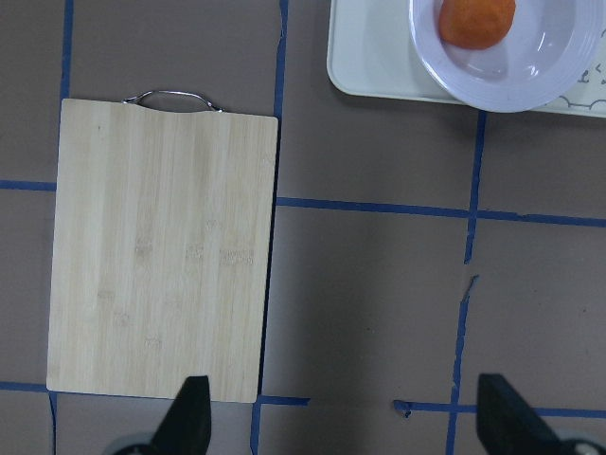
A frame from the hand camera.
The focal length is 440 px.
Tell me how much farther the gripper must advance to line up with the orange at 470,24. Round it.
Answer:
13 inches
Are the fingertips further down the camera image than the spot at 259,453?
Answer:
No
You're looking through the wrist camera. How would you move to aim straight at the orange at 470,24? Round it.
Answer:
Right by 6 inches, up by 9 inches
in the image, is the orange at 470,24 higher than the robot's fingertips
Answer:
Yes
